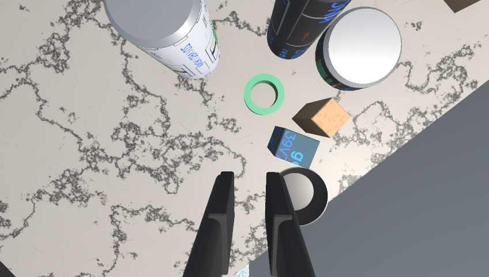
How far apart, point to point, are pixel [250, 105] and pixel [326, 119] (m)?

around 0.091 m

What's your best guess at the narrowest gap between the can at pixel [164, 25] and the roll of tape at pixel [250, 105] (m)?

around 0.043 m

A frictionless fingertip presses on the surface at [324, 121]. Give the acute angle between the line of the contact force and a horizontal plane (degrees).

around 90°

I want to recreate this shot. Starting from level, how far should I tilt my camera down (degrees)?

around 85°

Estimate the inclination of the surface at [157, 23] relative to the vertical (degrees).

around 90°

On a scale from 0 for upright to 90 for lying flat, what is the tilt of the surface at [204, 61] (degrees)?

around 0°

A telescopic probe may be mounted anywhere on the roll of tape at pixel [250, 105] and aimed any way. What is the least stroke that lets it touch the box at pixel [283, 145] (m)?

around 0.017 m

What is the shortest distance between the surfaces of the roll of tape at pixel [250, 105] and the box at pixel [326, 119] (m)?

around 0.022 m

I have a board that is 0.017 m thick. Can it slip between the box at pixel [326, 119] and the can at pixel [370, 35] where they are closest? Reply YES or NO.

YES

